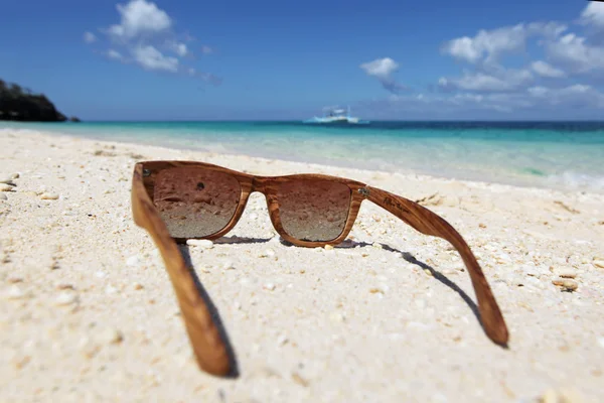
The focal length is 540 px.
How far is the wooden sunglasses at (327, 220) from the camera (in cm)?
35.3
